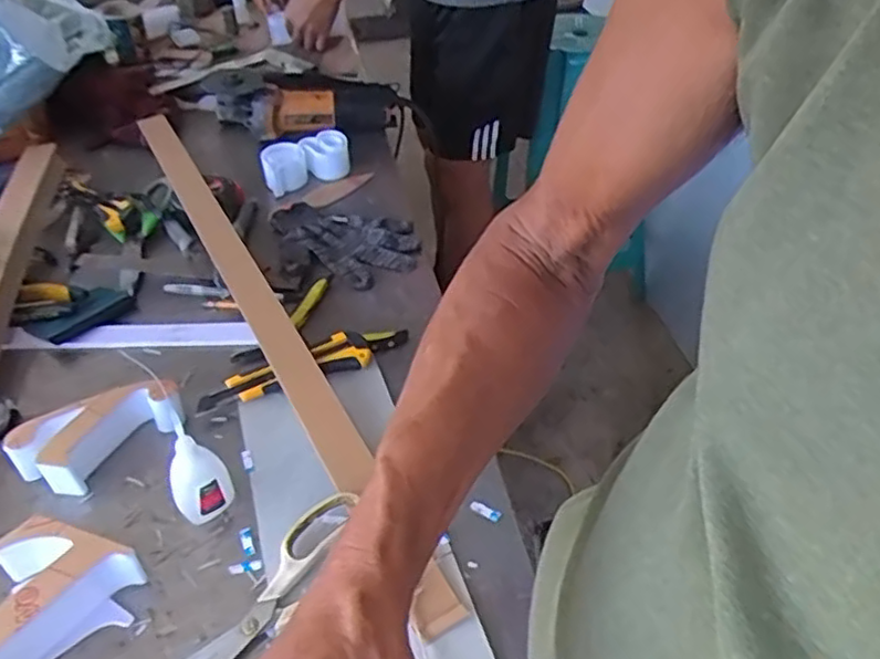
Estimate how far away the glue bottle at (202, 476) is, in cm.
56.6
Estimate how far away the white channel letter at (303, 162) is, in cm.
100.0
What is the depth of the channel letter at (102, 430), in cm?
62.0
